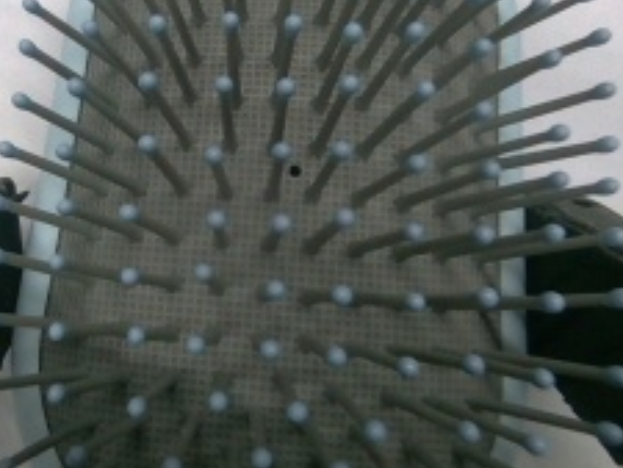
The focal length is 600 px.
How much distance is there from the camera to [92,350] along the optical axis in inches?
2.90

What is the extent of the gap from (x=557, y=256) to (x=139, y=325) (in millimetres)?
53

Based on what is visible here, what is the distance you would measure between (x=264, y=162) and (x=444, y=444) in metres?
0.041

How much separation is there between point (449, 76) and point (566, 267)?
0.027 metres

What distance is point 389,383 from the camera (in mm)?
78

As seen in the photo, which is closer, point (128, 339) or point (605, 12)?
point (128, 339)

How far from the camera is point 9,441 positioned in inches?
3.35

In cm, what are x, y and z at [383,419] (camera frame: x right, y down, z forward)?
(0.8, 2.2, 7.7)

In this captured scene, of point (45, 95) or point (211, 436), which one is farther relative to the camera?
point (45, 95)

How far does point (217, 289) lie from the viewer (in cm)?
7.6

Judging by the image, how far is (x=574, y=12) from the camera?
4.76 inches

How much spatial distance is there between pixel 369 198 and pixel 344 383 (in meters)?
0.023

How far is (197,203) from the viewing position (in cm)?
7.9

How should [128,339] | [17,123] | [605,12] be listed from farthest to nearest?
1. [605,12]
2. [17,123]
3. [128,339]

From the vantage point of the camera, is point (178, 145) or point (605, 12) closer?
point (178, 145)

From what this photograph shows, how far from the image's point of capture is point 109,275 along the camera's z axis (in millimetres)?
69

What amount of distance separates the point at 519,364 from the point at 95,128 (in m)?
0.061

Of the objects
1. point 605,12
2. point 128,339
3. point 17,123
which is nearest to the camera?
point 128,339

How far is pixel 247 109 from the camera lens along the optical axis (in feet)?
0.267

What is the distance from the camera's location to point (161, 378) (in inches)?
2.86

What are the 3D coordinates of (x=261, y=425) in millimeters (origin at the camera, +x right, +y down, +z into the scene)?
(-6, 23, 73)

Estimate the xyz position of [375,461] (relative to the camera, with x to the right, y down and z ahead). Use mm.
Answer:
(7, 26, 72)
